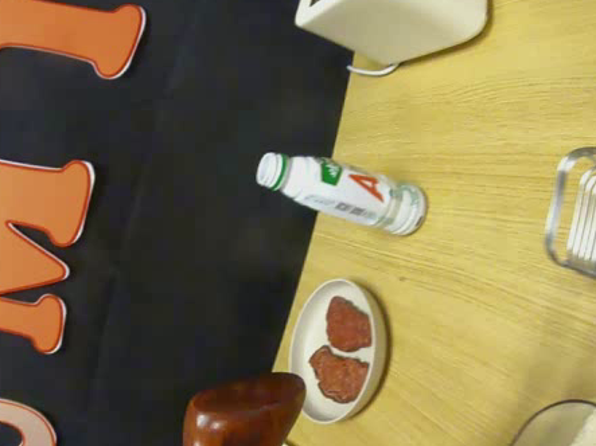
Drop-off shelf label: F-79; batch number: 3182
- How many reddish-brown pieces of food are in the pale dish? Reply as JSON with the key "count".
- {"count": 2}
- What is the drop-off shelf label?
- F-79
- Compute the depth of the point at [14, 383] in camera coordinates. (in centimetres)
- 61.7 cm
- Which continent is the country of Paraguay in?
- South America
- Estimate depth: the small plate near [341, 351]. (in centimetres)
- 56.6 cm
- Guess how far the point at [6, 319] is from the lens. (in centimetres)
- 60.2 cm
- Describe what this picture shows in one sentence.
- A sideways view of a light wooden table with a white bottle, a pale dish of reddish-brown food, a white appliance and a wire rack, next to a black cloth with orange letters.
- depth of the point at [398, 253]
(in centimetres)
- 53.6 cm
